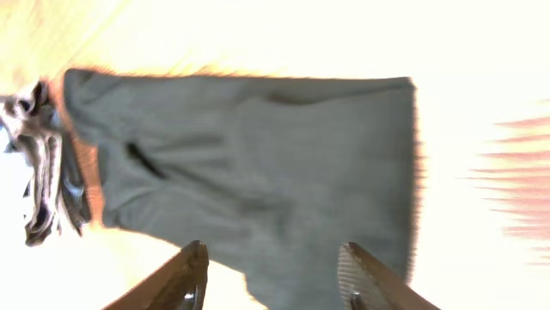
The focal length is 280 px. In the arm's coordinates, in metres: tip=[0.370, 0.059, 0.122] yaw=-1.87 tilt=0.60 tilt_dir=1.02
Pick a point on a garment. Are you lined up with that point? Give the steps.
Garment: at (256, 166)
Spot straight below the gripper: (375, 159)
Error right in the image: about -0.109 m
Error up in the image: about -0.027 m
Image right, in the arm's axes = (cos(yaw), sin(yaw)) = (cos(-1.87), sin(-1.87)) = (-0.295, -0.956)
Image up, in the arm's axes = (-sin(yaw), cos(yaw)) = (0.956, -0.295)
Move = error right * image right + error up * image up = -0.109 * (-0.295, -0.956) + (-0.027) * (0.956, -0.295) = (0.006, 0.112) m
New position = tip + move = (0.370, 0.059) + (0.006, 0.112) = (0.376, 0.171) m
Length of the move = sqrt(0.006^2 + 0.112^2) = 0.112 m
Lined up (within 0.02 m)? 0.112 >= 0.02, so no
